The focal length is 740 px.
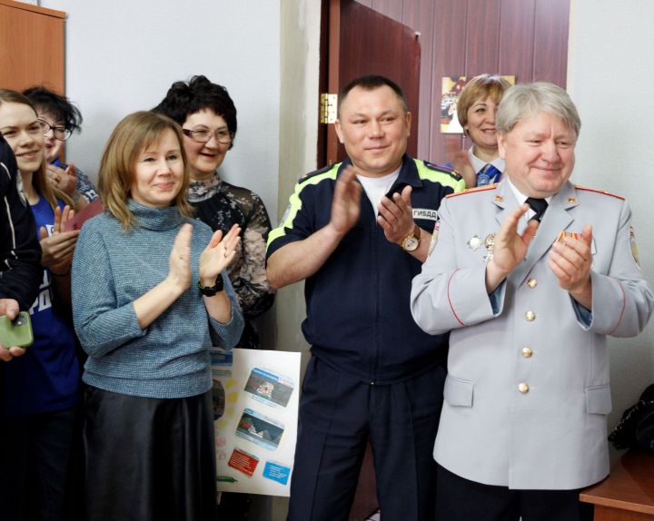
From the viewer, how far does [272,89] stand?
2822 millimetres

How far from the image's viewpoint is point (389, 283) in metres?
1.96

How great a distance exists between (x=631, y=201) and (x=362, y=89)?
2.78 feet

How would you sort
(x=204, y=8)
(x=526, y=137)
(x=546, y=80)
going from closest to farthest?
(x=526, y=137), (x=204, y=8), (x=546, y=80)

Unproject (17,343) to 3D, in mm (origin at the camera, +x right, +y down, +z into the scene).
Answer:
(-683, 183, 1633)

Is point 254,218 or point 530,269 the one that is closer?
point 530,269

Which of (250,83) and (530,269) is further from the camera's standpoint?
(250,83)

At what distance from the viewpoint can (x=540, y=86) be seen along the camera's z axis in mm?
1643

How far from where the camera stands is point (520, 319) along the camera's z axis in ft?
5.36

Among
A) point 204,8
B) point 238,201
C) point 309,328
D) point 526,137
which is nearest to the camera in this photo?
point 526,137

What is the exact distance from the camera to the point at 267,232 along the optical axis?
2.50 metres

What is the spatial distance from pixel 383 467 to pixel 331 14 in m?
1.77

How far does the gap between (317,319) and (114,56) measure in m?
1.72

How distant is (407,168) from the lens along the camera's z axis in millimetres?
2066

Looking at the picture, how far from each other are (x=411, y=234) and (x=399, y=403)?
0.44m

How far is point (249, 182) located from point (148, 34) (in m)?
0.76

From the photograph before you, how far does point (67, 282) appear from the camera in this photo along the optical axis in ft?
7.08

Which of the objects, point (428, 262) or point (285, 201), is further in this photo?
point (285, 201)

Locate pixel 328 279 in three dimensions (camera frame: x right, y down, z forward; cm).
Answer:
(0, 5, 201)

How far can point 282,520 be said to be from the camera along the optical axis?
9.13ft

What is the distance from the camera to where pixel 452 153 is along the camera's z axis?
8.43 feet

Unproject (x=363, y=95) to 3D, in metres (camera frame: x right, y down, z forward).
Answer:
(0.10, -0.45, 2.04)

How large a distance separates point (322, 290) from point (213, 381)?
0.52m
